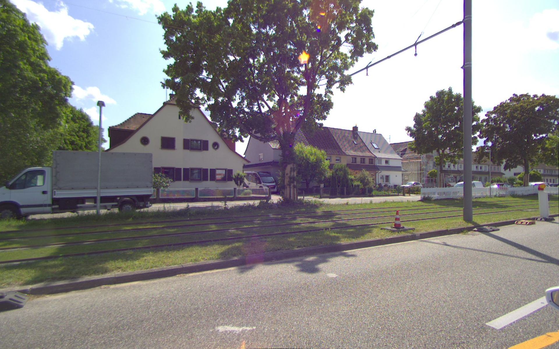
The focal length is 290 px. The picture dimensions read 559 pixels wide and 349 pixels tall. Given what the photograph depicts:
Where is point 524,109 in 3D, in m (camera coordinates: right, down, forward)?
(28.66, -7.63, 33.80)

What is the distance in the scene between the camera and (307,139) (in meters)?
42.9

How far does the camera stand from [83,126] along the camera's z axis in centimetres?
3886

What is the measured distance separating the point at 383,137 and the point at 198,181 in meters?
37.9

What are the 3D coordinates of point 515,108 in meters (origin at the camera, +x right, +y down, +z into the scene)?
(27.21, -7.57, 33.31)

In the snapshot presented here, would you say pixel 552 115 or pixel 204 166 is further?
pixel 552 115

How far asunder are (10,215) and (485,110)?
152ft

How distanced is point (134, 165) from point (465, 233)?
524 inches

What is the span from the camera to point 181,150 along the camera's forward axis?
27.7 metres

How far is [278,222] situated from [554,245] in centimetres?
744

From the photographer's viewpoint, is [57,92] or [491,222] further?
[57,92]

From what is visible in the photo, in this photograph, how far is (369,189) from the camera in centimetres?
3276

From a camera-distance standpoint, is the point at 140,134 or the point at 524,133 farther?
the point at 524,133

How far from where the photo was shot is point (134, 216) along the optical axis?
11.5 metres

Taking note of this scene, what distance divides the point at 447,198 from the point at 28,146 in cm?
2983

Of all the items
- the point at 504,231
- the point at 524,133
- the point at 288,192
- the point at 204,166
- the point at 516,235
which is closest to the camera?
the point at 516,235

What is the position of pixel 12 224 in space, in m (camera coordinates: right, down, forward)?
(-9.02, 1.54, 9.60)

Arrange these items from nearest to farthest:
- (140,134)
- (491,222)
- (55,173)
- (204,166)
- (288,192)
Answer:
(491,222)
(55,173)
(288,192)
(140,134)
(204,166)

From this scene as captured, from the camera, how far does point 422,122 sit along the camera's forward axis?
83.9 feet

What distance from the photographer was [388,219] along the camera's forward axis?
1134 centimetres

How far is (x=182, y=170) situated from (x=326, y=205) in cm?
1661

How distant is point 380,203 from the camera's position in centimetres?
1907

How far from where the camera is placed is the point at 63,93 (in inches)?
487
